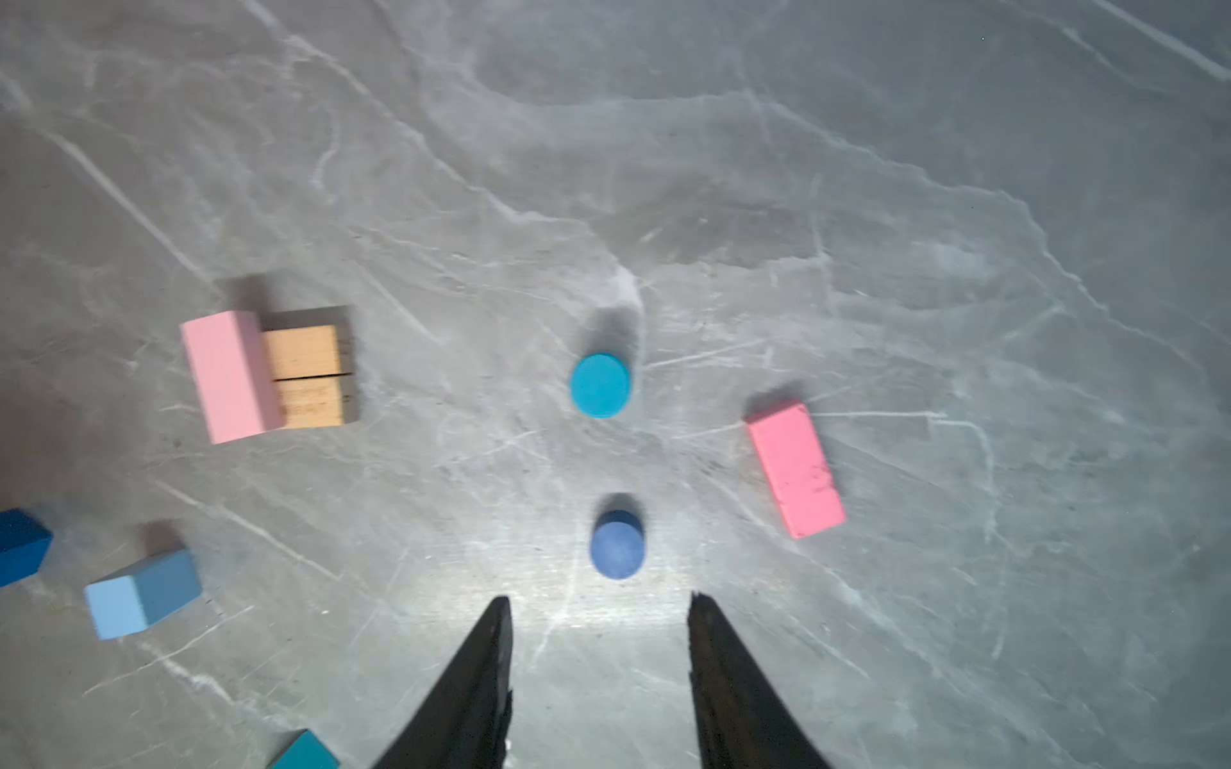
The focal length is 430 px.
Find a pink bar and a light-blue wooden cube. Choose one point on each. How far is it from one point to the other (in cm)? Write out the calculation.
Pink bar: at (784, 434), depth ≈ 21.4 cm
Light-blue wooden cube: at (147, 591), depth ≈ 23.7 cm
Offset in the image plane ≈ 35.1 cm
Depth offset = 23.7 - 21.4 = 2.3 cm
Total distance = √(offset in the image plane² + depth offset²) = √(35.1² + 2.3²) = 35.2 cm
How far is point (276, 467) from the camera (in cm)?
25.2
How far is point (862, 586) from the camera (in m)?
0.232
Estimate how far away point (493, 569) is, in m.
0.247
